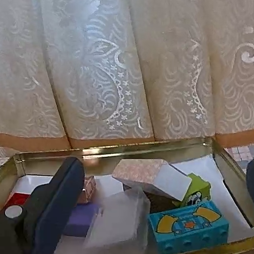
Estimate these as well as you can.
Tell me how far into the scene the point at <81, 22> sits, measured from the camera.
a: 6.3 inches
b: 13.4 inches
b
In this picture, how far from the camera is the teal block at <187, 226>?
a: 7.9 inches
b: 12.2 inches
a
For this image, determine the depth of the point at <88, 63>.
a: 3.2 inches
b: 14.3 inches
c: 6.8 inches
b
